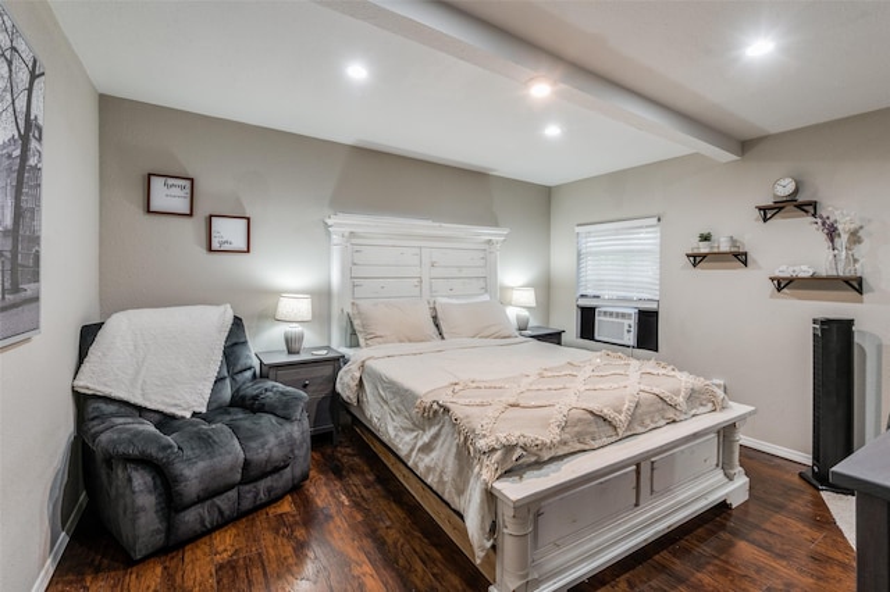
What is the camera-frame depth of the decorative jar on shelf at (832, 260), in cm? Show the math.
Edges: (834, 249), (834, 275)
Physical size across the view ~ 17.2 cm
Apparent size = 275 - 249 = 26 px
Focal length ~ 410 px
Depth = focal length * physical size / apparent size = 410 * 17.2 / 26 = 271.2 cm
